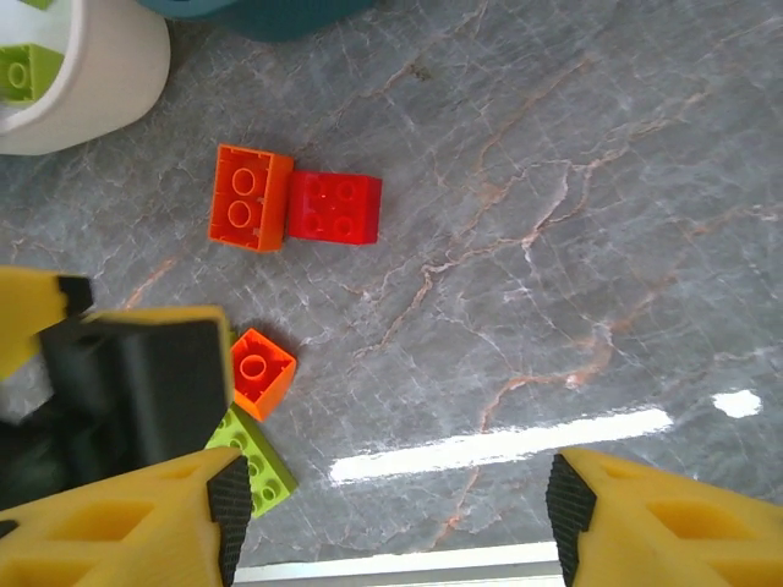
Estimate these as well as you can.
Aiming the end effector at the small green brick at (273, 483) requires, in the camera image, a move down.
To face the red plastic brick at (333, 207) head-on, the hand should translate 1 in to the left and 0 in up.
For alignment with the small green brick at (273, 483), the direction of travel is left.
In the gripper's forward direction, the gap from the tips to the small green brick at (273, 483) measures 5 in.
The axial distance from the jaws to the red plastic brick at (333, 207) is 6 in.
